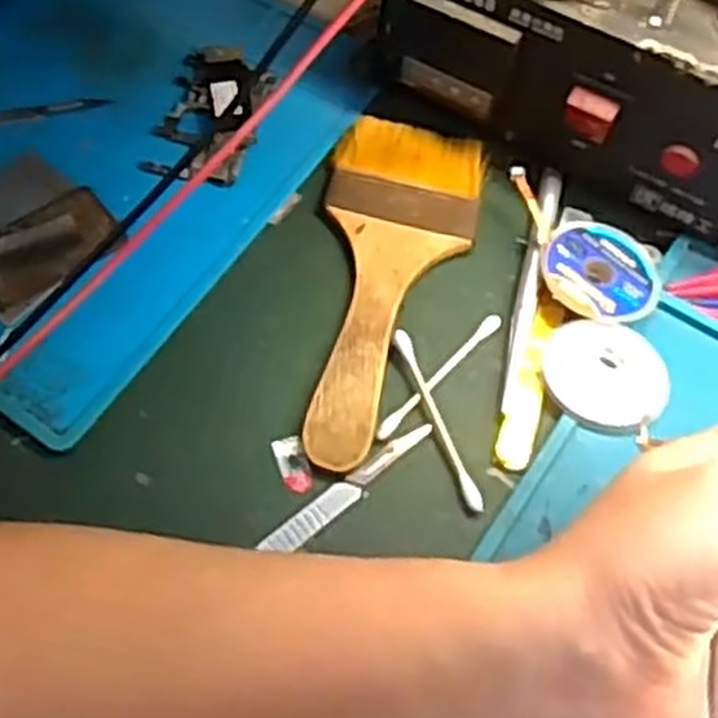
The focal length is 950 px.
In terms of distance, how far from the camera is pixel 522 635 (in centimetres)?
26.5

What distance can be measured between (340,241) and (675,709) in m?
0.199

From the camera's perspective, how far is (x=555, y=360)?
375mm

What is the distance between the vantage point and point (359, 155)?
0.414 meters

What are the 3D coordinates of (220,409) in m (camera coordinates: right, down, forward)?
(-0.052, 0.018, 0.357)

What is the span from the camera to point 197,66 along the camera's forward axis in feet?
1.416

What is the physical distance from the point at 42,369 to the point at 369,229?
145 millimetres

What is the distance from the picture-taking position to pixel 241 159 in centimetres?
41.2

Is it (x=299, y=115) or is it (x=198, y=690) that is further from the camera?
(x=299, y=115)

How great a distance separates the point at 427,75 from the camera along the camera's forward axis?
40.1cm

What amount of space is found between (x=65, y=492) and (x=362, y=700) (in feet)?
0.430

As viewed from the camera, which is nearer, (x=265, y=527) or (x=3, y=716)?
(x=3, y=716)

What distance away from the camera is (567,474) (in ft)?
1.174

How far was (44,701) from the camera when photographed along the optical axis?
25.4 cm

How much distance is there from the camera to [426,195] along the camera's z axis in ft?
1.335

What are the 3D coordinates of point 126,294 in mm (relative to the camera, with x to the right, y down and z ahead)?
(-92, -25, 367)

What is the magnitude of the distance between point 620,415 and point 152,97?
0.788ft

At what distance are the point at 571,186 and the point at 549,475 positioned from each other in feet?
0.430

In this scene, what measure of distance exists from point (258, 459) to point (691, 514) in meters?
0.142

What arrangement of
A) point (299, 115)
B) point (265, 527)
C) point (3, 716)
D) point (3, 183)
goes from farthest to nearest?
point (299, 115)
point (3, 183)
point (265, 527)
point (3, 716)

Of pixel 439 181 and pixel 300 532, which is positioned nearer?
pixel 300 532

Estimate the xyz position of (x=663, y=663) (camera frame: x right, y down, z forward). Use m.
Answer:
(0.074, 0.074, 0.271)

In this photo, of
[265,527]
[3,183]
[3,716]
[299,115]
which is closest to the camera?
[3,716]
